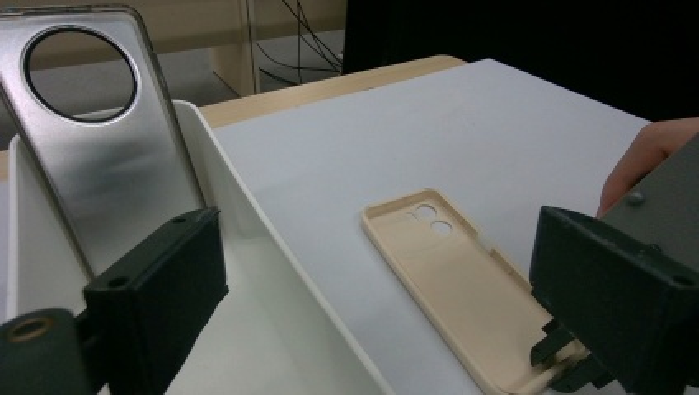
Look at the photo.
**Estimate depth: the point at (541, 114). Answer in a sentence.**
The z-distance from the camera to the point at (541, 114) is 19 inches.

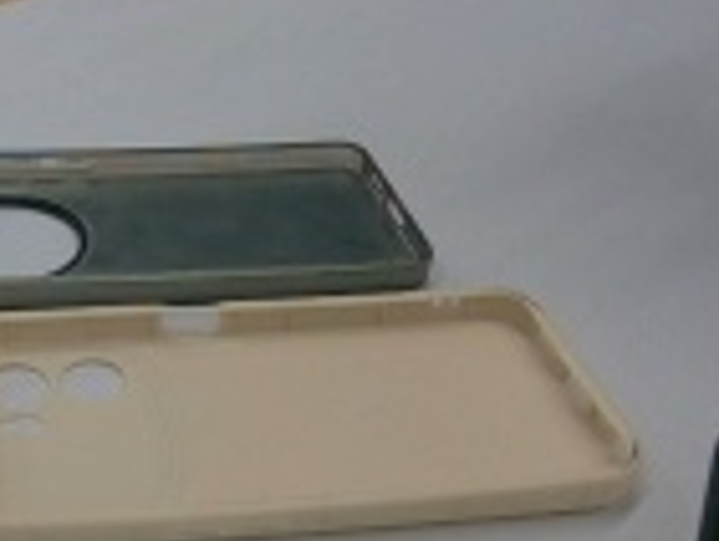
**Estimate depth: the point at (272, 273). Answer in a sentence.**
The z-distance from the camera to the point at (272, 273) is 14 inches.

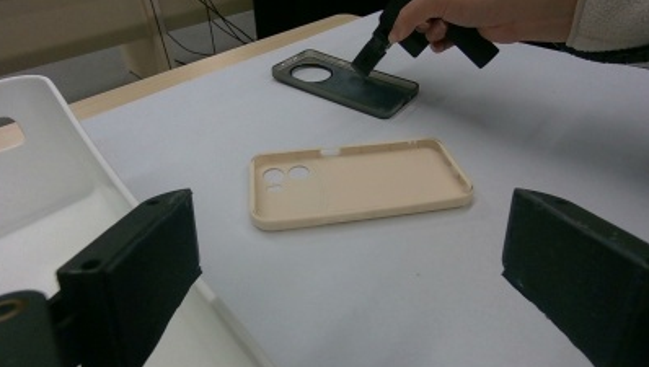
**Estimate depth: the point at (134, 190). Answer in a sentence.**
The z-distance from the camera to the point at (134, 190) is 11 inches.

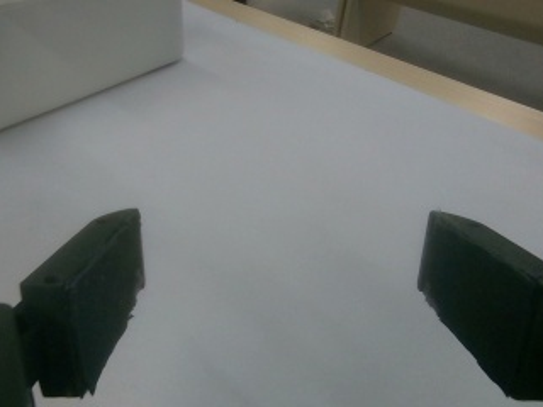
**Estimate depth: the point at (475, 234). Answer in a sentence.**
The z-distance from the camera to the point at (475, 234) is 3 inches.

